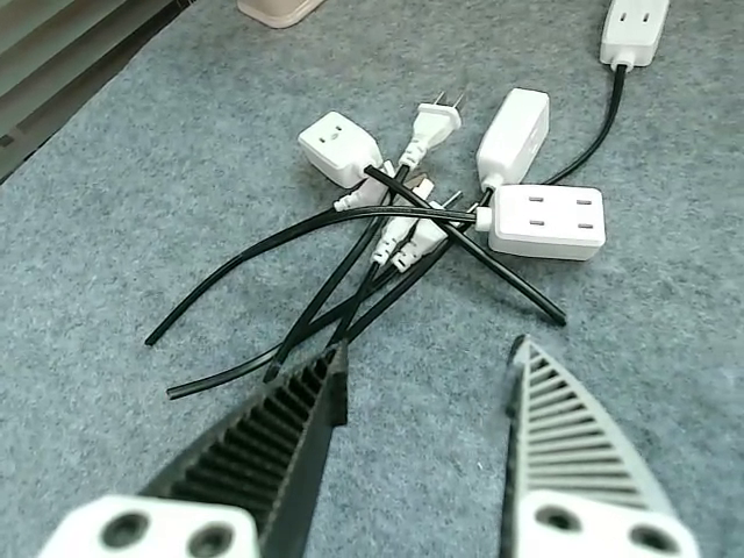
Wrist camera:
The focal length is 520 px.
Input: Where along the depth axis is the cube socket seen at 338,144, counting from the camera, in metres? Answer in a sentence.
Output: The range from the camera to the cube socket seen at 338,144 is 0.298 m.
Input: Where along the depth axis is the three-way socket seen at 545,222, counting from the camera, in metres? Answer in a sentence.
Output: The range from the camera to the three-way socket seen at 545,222 is 0.248 m.
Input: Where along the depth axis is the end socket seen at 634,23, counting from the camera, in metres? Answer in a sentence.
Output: The range from the camera to the end socket seen at 634,23 is 0.321 m.
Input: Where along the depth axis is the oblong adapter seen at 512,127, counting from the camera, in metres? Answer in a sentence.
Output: The range from the camera to the oblong adapter seen at 512,127 is 0.284 m.
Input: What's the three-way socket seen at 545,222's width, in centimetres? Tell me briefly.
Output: The three-way socket seen at 545,222 is roughly 3.6 cm across.
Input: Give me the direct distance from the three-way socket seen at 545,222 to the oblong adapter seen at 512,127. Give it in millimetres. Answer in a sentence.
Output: The oblong adapter seen at 512,127 lies at a distance from the three-way socket seen at 545,222 of about 67 mm.
